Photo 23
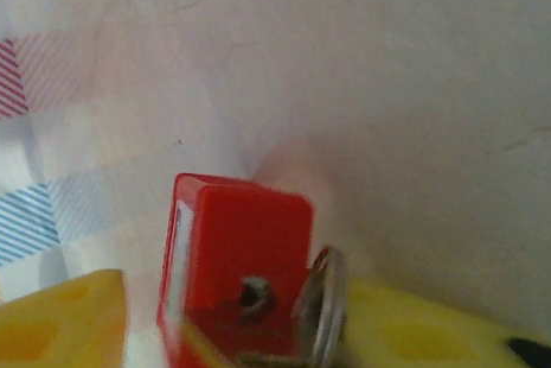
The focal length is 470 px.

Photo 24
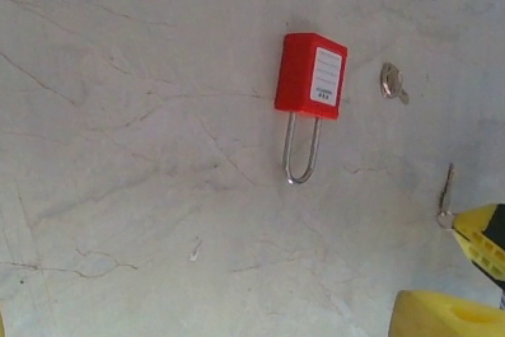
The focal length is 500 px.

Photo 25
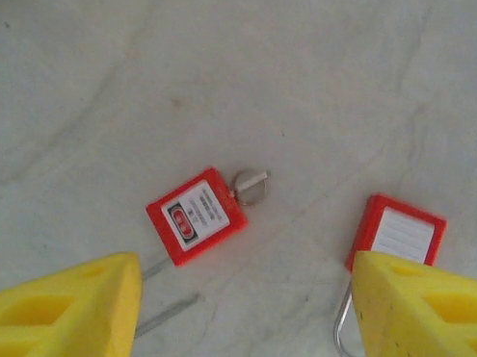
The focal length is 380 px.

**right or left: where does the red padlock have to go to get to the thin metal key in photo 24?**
right

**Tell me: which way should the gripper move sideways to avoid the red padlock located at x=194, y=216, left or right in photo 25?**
right

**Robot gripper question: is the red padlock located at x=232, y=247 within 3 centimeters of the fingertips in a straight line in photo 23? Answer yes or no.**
yes

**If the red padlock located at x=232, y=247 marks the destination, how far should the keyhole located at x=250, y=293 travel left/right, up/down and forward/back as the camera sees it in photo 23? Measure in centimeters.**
0.3 to the left, then 0.8 up, then 0.0 back

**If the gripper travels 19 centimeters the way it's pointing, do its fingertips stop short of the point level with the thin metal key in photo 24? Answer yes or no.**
yes

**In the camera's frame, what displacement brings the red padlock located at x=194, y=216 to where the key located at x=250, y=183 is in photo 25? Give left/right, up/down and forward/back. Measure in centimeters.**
3.1 to the right, then 1.6 up, then 1.7 forward

